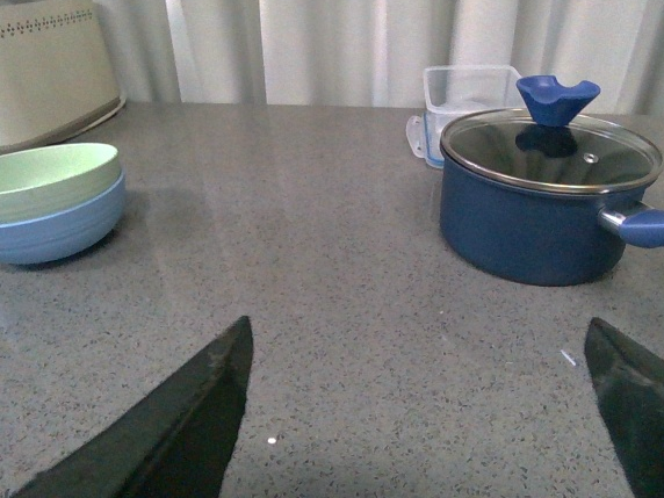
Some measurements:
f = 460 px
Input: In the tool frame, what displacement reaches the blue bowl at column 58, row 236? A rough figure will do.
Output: In the end effector's own frame, reaching the blue bowl at column 58, row 236 takes a move of 250 millimeters left, 115 millimeters down and 225 millimeters forward.
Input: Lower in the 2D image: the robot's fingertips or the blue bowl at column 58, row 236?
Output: In the 2D image, the robot's fingertips appear lower than the blue bowl at column 58, row 236.
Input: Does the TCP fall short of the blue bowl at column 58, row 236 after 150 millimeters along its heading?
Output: Yes.
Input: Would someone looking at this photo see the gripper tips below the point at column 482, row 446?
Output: No.
